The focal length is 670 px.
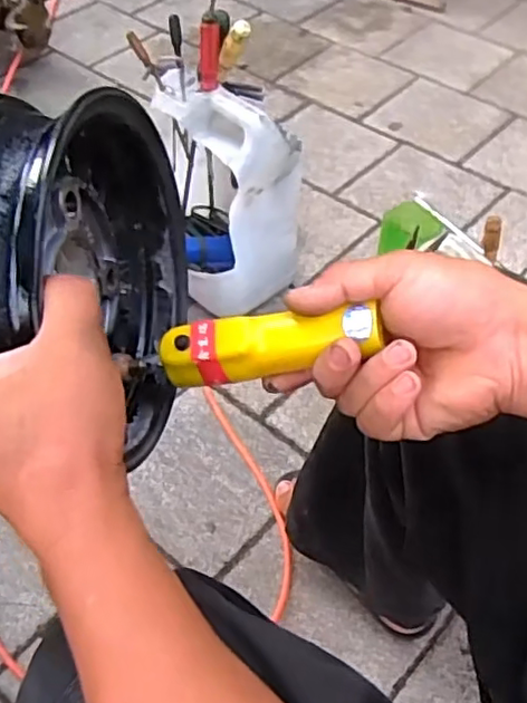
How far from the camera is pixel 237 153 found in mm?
934

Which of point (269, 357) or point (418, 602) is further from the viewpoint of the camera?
point (418, 602)

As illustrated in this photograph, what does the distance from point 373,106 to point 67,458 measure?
1.49 meters

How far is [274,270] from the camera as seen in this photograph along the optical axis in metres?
1.14

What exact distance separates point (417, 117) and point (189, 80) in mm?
724

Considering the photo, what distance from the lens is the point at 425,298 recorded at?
1.229 feet

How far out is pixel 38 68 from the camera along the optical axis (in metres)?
1.56

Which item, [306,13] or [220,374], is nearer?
[220,374]

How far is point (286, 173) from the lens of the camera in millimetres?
1004

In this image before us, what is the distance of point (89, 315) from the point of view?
0.30 m

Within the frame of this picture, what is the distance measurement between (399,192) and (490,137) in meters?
0.31

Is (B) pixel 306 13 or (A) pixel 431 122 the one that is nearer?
(A) pixel 431 122

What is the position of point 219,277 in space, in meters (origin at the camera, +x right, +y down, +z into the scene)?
(-0.070, -0.115, 1.069)

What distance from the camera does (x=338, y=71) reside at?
1660 mm

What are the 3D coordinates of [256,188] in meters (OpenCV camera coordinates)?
(-0.011, -0.231, 0.981)

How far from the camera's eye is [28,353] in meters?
0.29

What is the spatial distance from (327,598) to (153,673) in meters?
0.64

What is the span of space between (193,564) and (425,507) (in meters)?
0.42

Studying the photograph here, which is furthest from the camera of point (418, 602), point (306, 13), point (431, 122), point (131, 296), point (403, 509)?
point (306, 13)

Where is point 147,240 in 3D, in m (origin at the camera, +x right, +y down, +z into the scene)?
(-0.083, -0.079, 0.489)

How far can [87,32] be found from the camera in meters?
1.71

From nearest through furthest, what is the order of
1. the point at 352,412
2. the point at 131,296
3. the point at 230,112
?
the point at 352,412
the point at 131,296
the point at 230,112

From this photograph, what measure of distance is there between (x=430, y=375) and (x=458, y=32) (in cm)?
167.5
